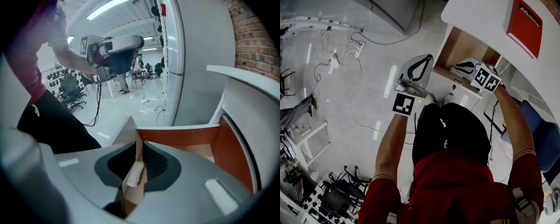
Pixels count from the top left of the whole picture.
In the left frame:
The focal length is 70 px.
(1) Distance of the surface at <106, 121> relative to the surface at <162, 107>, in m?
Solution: 1.094 m
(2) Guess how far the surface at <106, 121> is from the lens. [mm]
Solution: 1138 mm
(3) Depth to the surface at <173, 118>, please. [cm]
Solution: 61.3 cm
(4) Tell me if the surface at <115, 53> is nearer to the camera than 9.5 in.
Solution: yep
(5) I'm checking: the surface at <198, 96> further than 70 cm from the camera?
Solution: nope
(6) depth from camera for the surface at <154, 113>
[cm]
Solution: 114.6 cm
